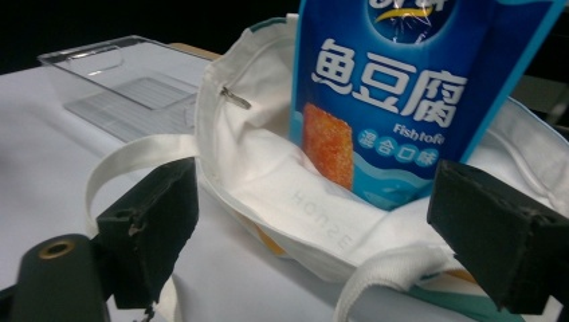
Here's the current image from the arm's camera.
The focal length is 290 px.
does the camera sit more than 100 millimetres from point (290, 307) yep
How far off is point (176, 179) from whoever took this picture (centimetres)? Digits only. 7.4
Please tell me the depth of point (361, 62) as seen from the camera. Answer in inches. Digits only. 8.7
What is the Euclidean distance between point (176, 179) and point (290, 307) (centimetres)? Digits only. 18.8
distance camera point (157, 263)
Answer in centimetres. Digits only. 6.8
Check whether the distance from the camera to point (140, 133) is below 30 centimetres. nope
